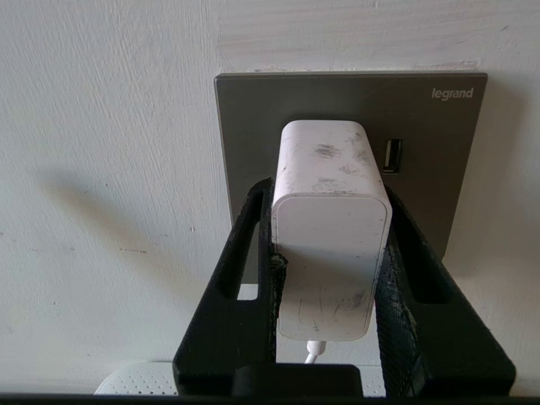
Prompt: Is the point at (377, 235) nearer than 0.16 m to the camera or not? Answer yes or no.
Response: yes

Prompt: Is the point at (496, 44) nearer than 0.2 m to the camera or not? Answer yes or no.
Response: yes

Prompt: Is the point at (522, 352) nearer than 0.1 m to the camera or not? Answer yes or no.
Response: no

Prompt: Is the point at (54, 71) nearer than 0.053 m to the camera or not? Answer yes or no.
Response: no

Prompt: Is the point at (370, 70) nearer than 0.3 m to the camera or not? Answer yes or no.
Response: yes

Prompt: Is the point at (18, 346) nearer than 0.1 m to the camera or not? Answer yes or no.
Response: no

